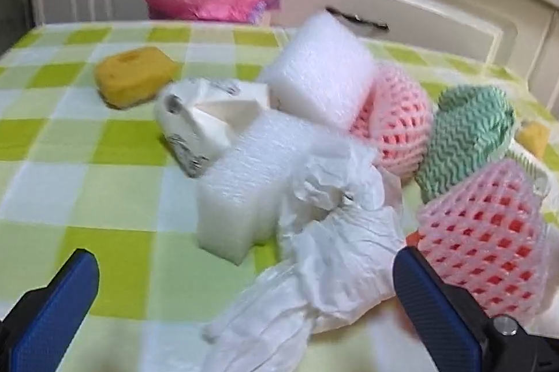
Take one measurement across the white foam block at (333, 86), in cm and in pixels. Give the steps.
Real size ≈ 6.4 cm
Edge pixels: (287, 45), (360, 109)
Apparent size = √((360 - 287)² + (109 - 45)²) = 97 px
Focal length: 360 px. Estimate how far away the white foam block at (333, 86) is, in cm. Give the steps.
Depth = focal length × real size / apparent size = 360 × 6.4 / 97 = 23.8 cm
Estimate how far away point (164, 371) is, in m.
0.138
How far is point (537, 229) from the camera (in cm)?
11.3
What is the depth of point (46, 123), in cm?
27.4
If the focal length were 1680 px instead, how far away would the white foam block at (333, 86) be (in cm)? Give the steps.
Depth = focal length × real size / apparent size = 1680 × 6.4 / 97 = 110.8 cm
